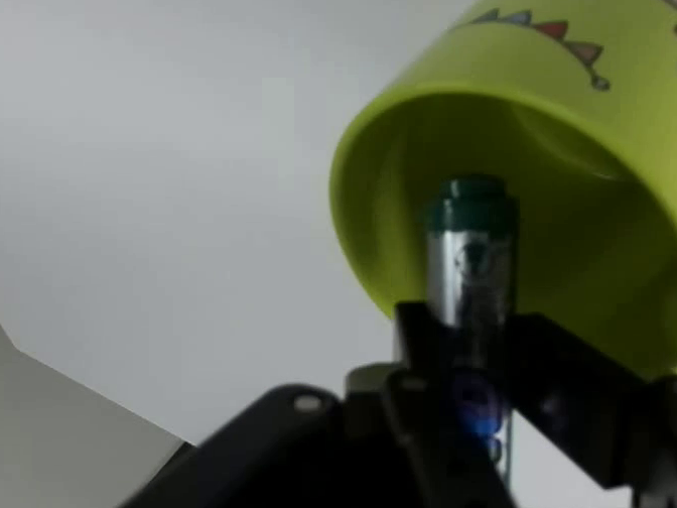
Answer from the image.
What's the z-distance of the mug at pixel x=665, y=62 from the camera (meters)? 0.140m
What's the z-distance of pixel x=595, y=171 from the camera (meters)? 0.230m
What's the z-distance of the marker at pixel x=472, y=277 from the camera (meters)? 0.160m
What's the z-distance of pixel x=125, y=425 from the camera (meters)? 1.002m
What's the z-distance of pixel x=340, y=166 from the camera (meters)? 0.163m
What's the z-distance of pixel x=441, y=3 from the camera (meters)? 0.239m
